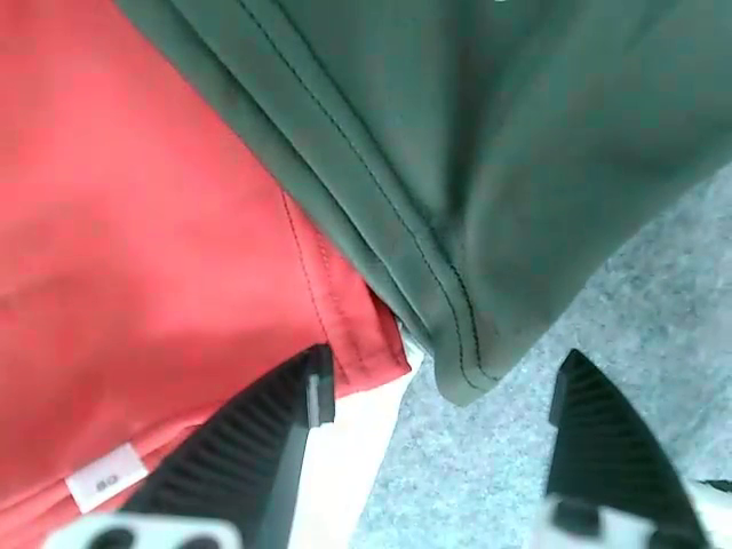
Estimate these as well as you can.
The surface at [711, 157] has a depth from the camera of 16.1 cm.
As the crow flies, the red shirt at [150, 252] to the surface at [244, 428] is 7.1 cm.
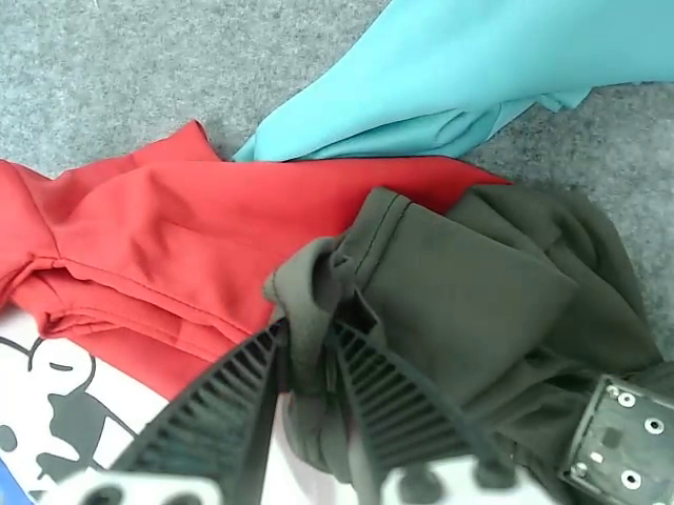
The surface at [19, 419] has a depth from the camera of 18.3 cm.
As the crow flies, the surface at [202, 304] to the teal shirt at [473, 73] is 14.2 cm.
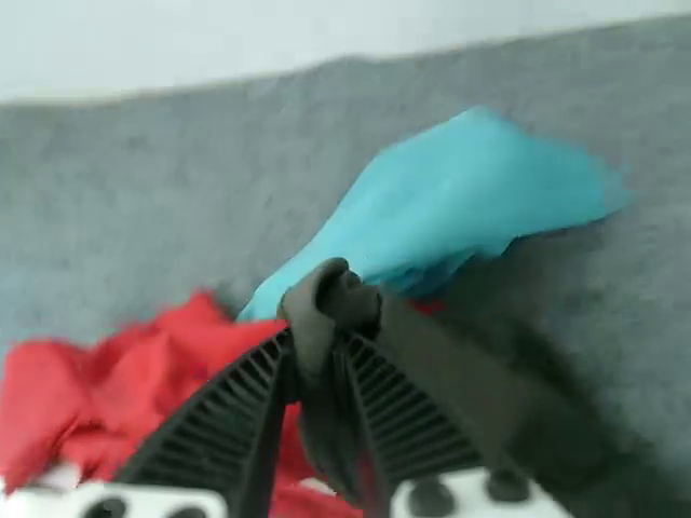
The teal shirt at [465, 212] has a depth from the camera of 26.1 cm.
As the crow flies, the teal shirt at [465, 212] to the surface at [509, 489] is 19.8 cm.
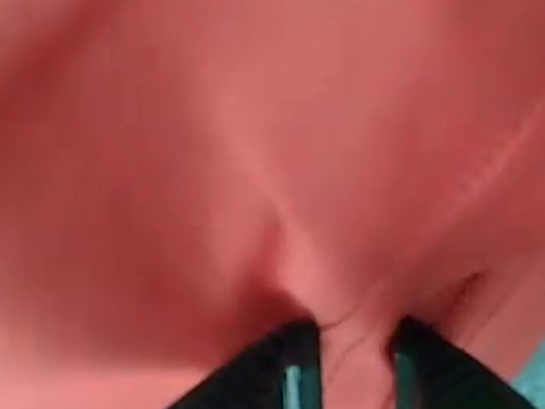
The surface at [77, 58] has a depth from the camera of 10.2 cm.
As the crow flies, the surface at [507, 120] to the surface at [256, 55] is 3.8 cm.
